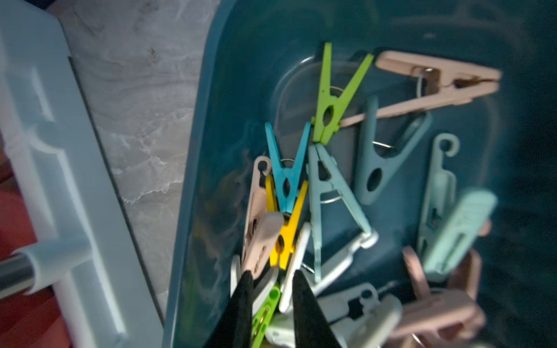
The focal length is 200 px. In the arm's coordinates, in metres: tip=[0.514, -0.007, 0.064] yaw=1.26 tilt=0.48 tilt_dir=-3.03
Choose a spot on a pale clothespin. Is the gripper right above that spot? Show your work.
Pale clothespin: pixel (459, 81)
Spot straight below the gripper: (284, 252)
Gap right in the image: about 0.095 m
Gap up in the image: about 0.097 m
Image right, in the arm's axes = (cos(yaw), sin(yaw)) = (cos(1.26), sin(1.26)) = (0.306, 0.952)
Image up, in the arm's axes = (-sin(yaw), cos(yaw)) = (-0.952, 0.306)
Move = gap right * image right + gap up * image up = 0.095 * (0.306, 0.952) + 0.097 * (-0.952, 0.306) = (-0.063, 0.120) m
Target = tip + move = (0.514, -0.007) + (-0.063, 0.120) = (0.451, 0.113) m
Length of the move = sqrt((-0.063)^2 + 0.120^2) = 0.136 m
Lined up (within 0.02 m)? 0.136 >= 0.02, so no
